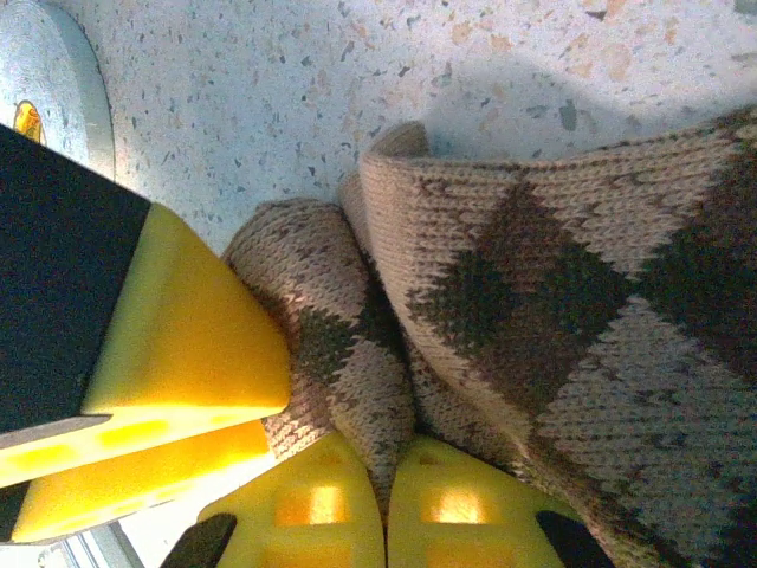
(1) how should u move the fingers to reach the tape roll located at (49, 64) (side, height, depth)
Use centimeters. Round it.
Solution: Left by 13 cm, up by 7 cm, forward by 14 cm
